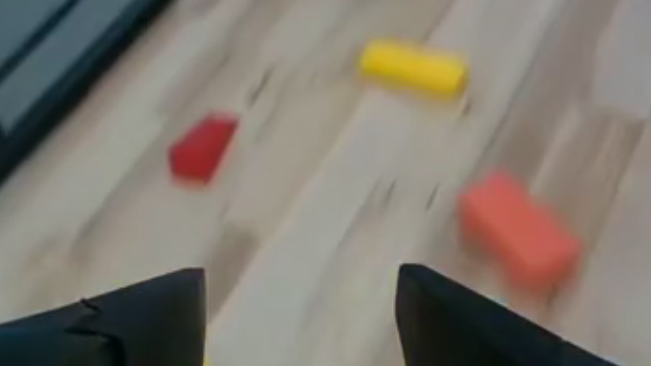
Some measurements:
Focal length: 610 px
What is the distance between the camera and the spot at <84, 10>? Roughly is fine.

205 cm.

So how far away from us is the spot at <193, 198> in this picture? Roughly is fine.

42 cm.

Say which is nearer to the lens: the spot at <165, 239> or the spot at <627, 271>.

The spot at <627, 271>.

Quick check: how far is the spot at <385, 208> from the spot at <165, 239>? Roughly is fine.

15 cm.

how far away is the spot at <385, 208> from the camera in this shot
Roughly is fine.

40 cm.

What's the depth to the spot at <278, 193>? Roughly is fine.

41 cm.

Estimate how far from the lens the spot at <373, 256> is. Roughly is fine.

38 cm.

